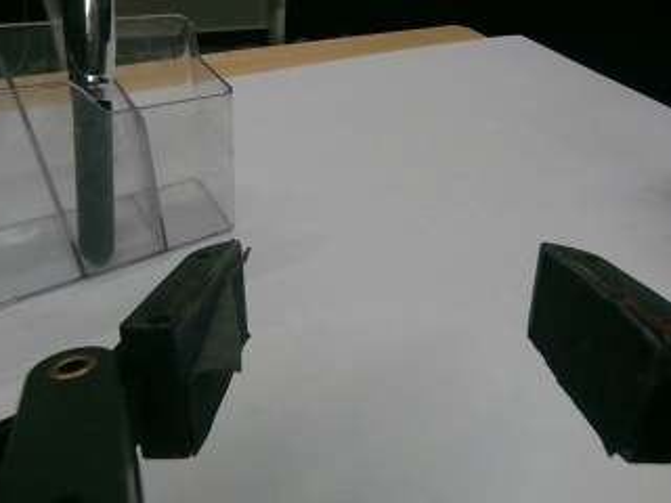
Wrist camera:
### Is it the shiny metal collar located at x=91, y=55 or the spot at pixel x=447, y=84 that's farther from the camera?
spot at pixel x=447, y=84

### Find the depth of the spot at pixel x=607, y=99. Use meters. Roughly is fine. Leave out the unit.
0.51

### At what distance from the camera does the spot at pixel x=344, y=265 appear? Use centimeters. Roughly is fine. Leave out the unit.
26

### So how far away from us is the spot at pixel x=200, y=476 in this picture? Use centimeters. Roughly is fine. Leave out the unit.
17

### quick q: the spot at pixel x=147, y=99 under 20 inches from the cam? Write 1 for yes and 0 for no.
1

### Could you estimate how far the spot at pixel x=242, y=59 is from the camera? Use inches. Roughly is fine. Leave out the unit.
19

